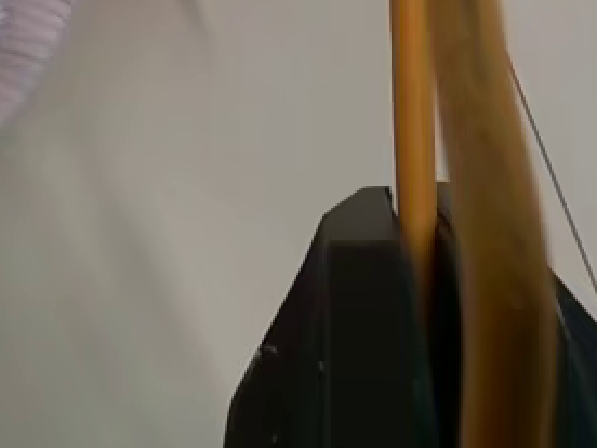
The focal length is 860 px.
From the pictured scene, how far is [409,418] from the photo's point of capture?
0.063 metres

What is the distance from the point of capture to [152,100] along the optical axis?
0.196m

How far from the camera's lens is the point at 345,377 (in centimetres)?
6.5

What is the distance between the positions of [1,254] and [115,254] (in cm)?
2.6

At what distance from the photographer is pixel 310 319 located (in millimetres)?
70

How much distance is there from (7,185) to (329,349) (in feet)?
0.384

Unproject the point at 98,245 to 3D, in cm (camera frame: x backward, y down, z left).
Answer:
(-18.2, 0.4, 4.2)

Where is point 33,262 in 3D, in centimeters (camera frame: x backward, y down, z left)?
(-17.1, 0.7, 5.2)

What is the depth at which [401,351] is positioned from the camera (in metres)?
0.067

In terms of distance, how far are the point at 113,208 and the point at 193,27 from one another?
0.168 feet

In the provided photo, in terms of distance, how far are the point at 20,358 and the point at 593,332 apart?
127 millimetres

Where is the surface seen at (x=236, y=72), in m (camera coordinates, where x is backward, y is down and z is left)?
(-0.213, -0.038, 0.015)

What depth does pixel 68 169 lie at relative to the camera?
0.586 feet

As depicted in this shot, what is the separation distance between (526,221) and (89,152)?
13.2cm

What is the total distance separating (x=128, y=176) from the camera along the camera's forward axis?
190 millimetres

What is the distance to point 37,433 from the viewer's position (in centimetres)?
17.0

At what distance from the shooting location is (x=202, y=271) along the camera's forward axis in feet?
0.654
